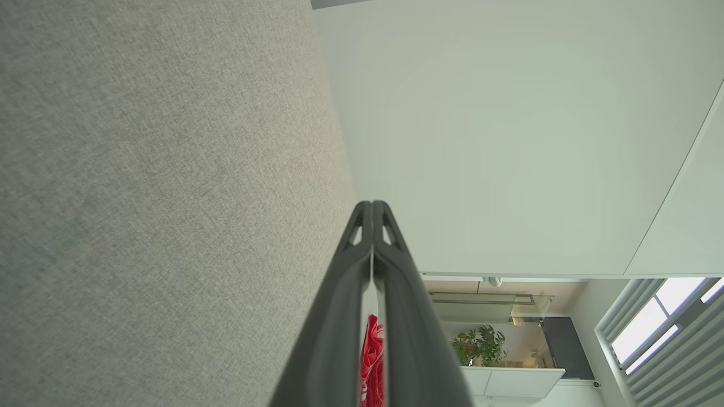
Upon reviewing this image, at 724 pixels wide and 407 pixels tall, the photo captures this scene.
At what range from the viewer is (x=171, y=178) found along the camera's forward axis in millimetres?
141

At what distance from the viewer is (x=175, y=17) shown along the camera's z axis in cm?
14.0

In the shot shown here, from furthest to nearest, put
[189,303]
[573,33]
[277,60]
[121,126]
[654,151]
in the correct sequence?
[654,151] > [573,33] > [277,60] > [189,303] > [121,126]

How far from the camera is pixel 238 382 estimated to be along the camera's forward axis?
193 mm

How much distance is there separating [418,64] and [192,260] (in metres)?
0.646

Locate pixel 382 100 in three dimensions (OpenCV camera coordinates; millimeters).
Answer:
(51, -242, 708)

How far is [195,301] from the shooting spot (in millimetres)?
157

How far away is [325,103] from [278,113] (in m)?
0.114

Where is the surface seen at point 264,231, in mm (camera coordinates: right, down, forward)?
(-75, 28, 210)

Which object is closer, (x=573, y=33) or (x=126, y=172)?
(x=126, y=172)

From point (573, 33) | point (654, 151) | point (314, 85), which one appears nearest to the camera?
point (314, 85)

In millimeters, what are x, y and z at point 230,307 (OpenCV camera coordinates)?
(-88, 75, 181)

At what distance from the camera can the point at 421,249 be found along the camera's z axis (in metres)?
0.978

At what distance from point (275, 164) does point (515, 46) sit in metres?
0.623

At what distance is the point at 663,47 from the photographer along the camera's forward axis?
0.548 m

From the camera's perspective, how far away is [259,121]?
0.206 metres

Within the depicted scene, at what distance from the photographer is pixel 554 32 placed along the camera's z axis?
0.567 metres

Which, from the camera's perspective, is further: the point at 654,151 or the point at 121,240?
the point at 654,151

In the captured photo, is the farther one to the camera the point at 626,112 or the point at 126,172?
the point at 626,112

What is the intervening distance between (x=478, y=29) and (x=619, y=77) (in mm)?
337

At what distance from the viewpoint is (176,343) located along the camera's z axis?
148 millimetres

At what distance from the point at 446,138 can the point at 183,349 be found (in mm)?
713

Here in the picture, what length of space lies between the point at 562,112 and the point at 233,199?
76.2cm
